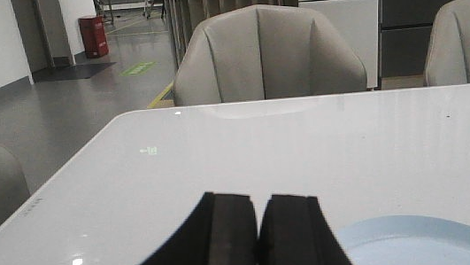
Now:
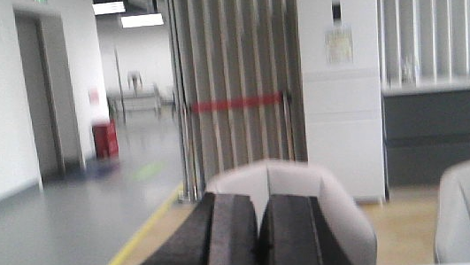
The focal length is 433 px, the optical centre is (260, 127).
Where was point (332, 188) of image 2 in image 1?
[325, 30]
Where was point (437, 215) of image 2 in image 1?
[430, 45]
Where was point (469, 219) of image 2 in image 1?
[462, 48]
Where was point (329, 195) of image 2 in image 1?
[321, 35]
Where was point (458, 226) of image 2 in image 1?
[449, 53]
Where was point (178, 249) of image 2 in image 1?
on the gripper
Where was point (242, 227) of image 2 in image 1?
on the gripper
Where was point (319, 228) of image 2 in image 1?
on the gripper
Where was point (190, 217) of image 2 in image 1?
on the gripper
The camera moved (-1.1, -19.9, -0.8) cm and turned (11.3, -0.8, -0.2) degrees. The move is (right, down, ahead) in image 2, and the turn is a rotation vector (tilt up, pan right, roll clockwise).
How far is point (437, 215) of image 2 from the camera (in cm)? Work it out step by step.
Match in image 1: (430, 45)
Lens distortion: small
Without the rotation = (430, 45) rotated by (-11.3, 0.8, 0.2) degrees = (434, 132)
Disparity in y = 132 - 215 = -83 px
Pixels from centre = 132 - 127 = 5 px
Depth = (focal length · move down - pixels from centre · move ahead) / disparity = (433 · (-19.9) - 5 · (-0.8)) / (-83) = (-8616.7 - (-4)) / (-83) = -8612.7 / (-83) = 103.8 cm
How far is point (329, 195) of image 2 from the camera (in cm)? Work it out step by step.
Match in image 1: (321, 35)
Lens distortion: small
Without the rotation = (321, 35) rotated by (-11.3, 0.8, 0.2) degrees = (326, 122)
Disparity in y = 122 - 195 = -73 px
Pixels from centre = 122 - 127 = -5 px
Depth = (focal length · move down - pixels from centre · move ahead) / disparity = (433 · (-19.9) - (-5) · (-0.8)) / (-73) = (-8616.7 - 4) / (-73) = -8620.7 / (-73) = 118.1 cm
